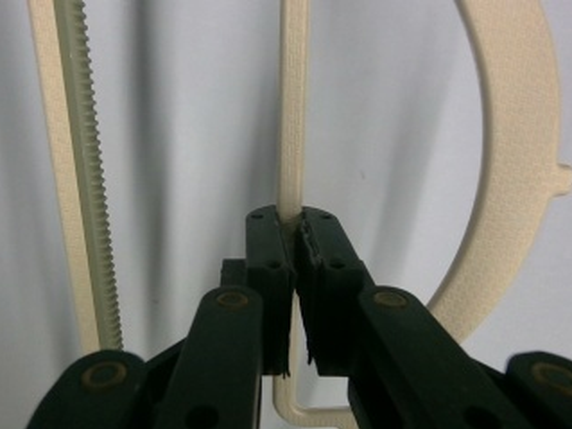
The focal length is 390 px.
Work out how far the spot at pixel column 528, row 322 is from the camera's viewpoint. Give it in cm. 25.9 cm.
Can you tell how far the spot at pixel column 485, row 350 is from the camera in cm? 25.3 cm.
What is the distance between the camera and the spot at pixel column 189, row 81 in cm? 15.5 cm.
